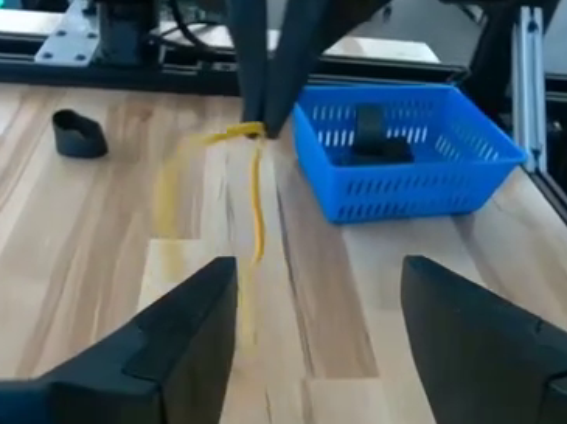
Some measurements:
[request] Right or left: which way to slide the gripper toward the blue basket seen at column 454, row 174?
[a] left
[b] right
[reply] b
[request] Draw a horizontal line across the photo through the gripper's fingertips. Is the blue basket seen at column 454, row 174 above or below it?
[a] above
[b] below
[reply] a
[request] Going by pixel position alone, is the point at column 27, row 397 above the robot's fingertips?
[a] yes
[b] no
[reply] b
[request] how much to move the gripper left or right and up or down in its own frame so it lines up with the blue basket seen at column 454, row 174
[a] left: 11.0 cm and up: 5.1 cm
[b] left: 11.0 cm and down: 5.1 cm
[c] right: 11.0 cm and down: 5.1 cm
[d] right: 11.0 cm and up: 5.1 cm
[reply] c
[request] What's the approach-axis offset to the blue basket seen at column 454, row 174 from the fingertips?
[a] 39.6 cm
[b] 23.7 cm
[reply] b
